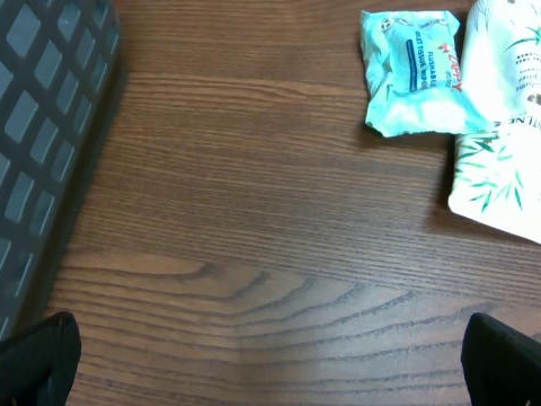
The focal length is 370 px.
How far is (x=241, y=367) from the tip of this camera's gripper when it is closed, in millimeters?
143

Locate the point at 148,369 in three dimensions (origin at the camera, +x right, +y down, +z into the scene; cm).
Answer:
(-7.6, 10.3, 22.5)

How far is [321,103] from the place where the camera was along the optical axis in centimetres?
29.6

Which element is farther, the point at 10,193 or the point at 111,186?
the point at 111,186

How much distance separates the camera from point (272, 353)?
223 mm

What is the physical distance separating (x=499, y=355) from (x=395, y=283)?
16.4cm

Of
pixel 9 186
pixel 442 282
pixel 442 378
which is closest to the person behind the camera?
pixel 9 186

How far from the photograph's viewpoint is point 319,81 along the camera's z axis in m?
0.30

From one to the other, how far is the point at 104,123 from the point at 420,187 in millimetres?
246

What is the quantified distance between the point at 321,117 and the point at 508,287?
0.566ft

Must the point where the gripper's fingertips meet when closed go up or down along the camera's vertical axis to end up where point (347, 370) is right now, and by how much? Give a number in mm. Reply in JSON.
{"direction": "down", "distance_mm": 65}

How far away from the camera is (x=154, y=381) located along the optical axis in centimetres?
22.2

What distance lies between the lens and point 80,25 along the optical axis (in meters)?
0.23

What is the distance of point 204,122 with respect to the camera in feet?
0.98

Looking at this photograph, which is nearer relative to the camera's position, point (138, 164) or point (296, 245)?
point (296, 245)

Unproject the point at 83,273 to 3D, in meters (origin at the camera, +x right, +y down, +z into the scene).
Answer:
(-0.131, 0.049, 0.254)

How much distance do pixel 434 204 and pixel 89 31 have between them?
25.9 cm

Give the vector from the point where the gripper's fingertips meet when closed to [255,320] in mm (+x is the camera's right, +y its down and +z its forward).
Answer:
(-8, 41, 137)

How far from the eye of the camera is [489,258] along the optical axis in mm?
235

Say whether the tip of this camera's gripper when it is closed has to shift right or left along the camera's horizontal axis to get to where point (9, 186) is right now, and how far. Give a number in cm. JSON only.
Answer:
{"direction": "left", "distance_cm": 13.2}

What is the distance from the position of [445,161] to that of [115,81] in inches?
10.35

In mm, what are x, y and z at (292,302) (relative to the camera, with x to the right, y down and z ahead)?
(14, 64, 234)

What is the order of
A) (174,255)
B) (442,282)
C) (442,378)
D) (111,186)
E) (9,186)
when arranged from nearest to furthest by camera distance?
(9,186) → (442,378) → (442,282) → (174,255) → (111,186)

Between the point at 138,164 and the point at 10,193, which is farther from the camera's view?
the point at 138,164

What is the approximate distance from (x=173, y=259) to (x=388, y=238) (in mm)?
147

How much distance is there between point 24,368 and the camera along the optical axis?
0.07m

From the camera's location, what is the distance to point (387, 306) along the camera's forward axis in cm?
22.9
